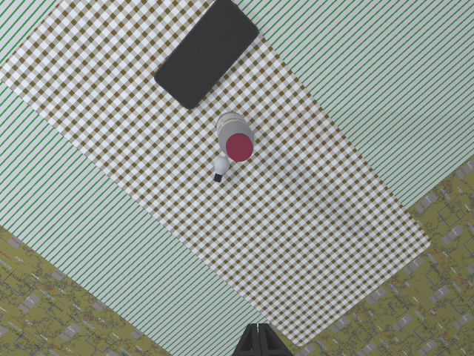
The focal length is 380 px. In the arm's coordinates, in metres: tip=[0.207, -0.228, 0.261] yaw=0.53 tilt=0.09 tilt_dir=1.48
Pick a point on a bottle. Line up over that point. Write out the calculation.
Bottle: pixel (235, 136)
Where the gripper would land: (221, 149)
Error right in the image: about 0.014 m
Error up in the image: about 0.023 m
Image right, in the arm's axes = (cos(yaw), sin(yaw)) = (cos(0.53), sin(0.53)) = (0.863, 0.506)
Image up, in the arm's axes = (-sin(yaw), cos(yaw)) = (-0.506, 0.863)
Move = error right * image right + error up * image up = 0.014 * (0.863, 0.506) + 0.023 * (-0.506, 0.863) = (0.000, 0.027) m
Target = tip + move = (0.207, -0.228) + (0.000, 0.027) = (0.207, -0.201) m
Distance to move = sqrt(0.000^2 + 0.027^2) = 0.027 m
Lined up to begin with (within 0.02 m)? 0.027 >= 0.02, so no
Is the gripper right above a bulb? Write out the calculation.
Bulb: pixel (221, 167)
Where the gripper would land: (221, 149)
Error right in the image: about 0.001 m
Error up in the image: about -0.045 m
Image right, in the arm's axes = (cos(yaw), sin(yaw)) = (cos(0.53), sin(0.53)) = (0.863, 0.506)
Image up, in the arm's axes = (-sin(yaw), cos(yaw)) = (-0.506, 0.863)
Move = error right * image right + error up * image up = 0.001 * (0.863, 0.506) + (-0.045) * (-0.506, 0.863) = (0.024, -0.038) m
Target = tip + move = (0.207, -0.228) + (0.024, -0.038) = (0.231, -0.266) m
Distance to move = sqrt(0.024^2 + (-0.038)^2) = 0.045 m
Lined up (within 0.02 m)? 0.045 >= 0.02, so no
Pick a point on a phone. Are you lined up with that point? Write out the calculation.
Phone: pixel (206, 53)
Where the gripper would land: (221, 149)
Error right in the image: about -0.013 m
Error up in the image: about 0.112 m
Image right, in the arm's axes = (cos(yaw), sin(yaw)) = (cos(0.53), sin(0.53)) = (0.863, 0.506)
Image up, in the arm's axes = (-sin(yaw), cos(yaw)) = (-0.506, 0.863)
Move = error right * image right + error up * image up = -0.013 * (0.863, 0.506) + 0.112 * (-0.506, 0.863) = (-0.068, 0.090) m
Target = tip + move = (0.207, -0.228) + (-0.068, 0.090) = (0.139, -0.138) m
Distance to move = sqrt((-0.068)^2 + 0.090^2) = 0.113 m
Lined up (within 0.02 m)? 0.113 >= 0.02, so no
